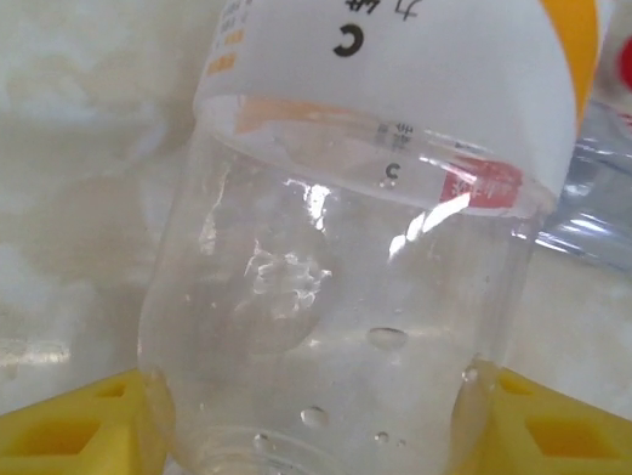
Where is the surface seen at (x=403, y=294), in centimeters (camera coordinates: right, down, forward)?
(1.2, 0.8, 6.9)

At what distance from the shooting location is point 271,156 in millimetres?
71

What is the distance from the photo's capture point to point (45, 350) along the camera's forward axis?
0.15m

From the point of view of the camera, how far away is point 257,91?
2.58 inches

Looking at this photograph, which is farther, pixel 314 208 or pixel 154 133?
pixel 154 133

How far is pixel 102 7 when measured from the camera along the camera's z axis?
0.16 meters

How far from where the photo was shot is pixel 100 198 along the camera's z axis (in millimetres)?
155

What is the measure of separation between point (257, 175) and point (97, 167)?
10.5 centimetres

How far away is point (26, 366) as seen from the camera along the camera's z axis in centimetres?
14.6

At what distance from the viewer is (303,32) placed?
0.204 feet

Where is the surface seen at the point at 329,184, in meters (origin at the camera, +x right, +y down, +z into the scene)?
(0.002, -0.008, 0.069)

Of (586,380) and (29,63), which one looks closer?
(29,63)

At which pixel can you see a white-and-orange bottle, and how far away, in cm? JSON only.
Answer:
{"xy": [409, 34], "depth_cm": 5.9}

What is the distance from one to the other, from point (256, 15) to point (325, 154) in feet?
0.07

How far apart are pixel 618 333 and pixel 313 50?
224 mm

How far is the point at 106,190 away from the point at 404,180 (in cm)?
12.1

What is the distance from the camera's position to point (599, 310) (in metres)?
0.22
